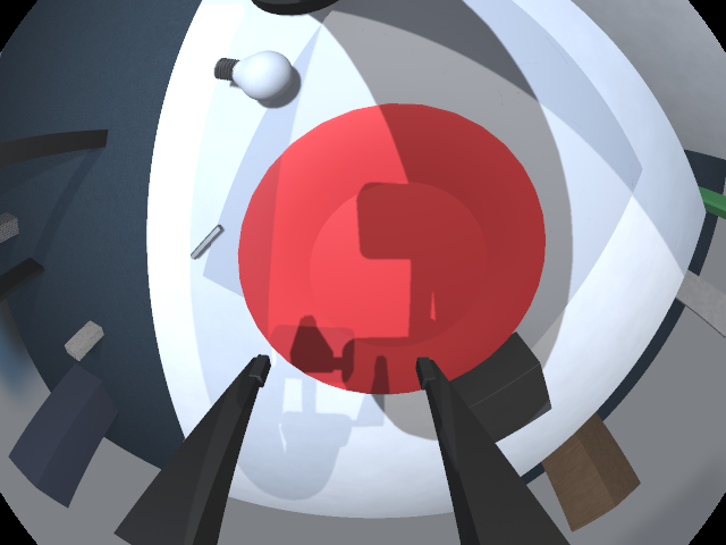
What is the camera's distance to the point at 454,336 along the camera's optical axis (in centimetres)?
24.5

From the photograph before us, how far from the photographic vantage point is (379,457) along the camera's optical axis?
36.5cm

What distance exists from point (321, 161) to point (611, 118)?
309mm

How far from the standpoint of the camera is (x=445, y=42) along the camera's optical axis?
141mm

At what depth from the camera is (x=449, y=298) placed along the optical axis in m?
0.229

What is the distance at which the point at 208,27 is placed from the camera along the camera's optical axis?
0.123 meters

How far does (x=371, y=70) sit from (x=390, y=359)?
25.3 cm

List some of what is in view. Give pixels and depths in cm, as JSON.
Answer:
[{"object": "plate", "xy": [391, 248], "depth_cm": 20.7}, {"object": "bulb", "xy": [258, 74], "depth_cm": 12.0}, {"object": "box", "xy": [505, 388], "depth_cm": 21.9}]

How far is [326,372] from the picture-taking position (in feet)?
0.806

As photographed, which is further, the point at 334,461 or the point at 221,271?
the point at 334,461

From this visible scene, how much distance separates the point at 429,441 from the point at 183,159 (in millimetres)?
477

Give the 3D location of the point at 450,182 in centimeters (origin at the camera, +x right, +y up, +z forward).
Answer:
(6.6, 6.8, 18.4)

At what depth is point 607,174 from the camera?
0.183 meters

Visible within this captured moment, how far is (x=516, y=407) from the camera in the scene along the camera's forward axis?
238 millimetres

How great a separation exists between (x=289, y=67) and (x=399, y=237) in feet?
0.490

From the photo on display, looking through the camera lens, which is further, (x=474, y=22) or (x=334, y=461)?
(x=334, y=461)

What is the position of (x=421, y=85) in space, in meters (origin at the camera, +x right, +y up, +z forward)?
(0.043, 0.138, 0.158)

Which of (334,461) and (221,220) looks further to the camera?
(334,461)
